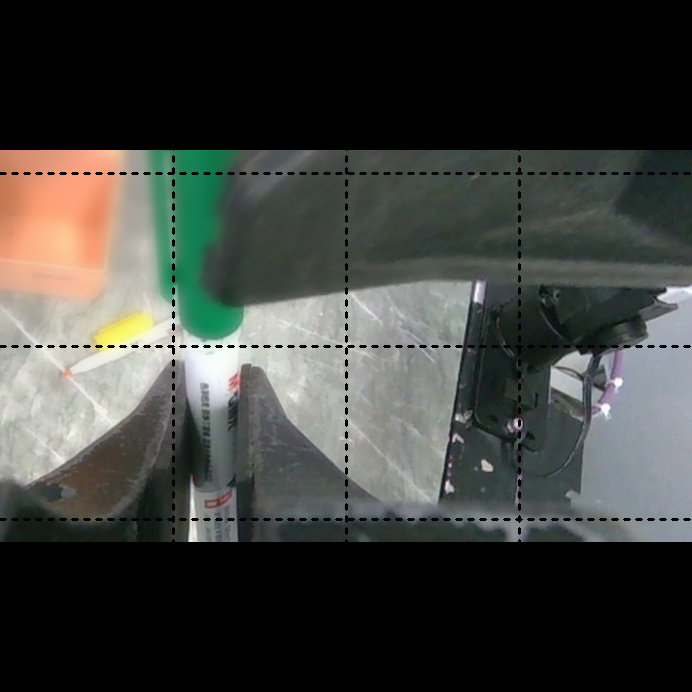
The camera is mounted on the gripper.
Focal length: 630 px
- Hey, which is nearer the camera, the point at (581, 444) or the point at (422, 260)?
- the point at (422, 260)
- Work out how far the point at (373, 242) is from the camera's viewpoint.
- 2.4in
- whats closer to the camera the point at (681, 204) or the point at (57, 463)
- the point at (681, 204)
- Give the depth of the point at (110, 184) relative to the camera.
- 15.5in
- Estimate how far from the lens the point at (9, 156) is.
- 14.3in
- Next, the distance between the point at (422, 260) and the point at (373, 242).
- 0.4in
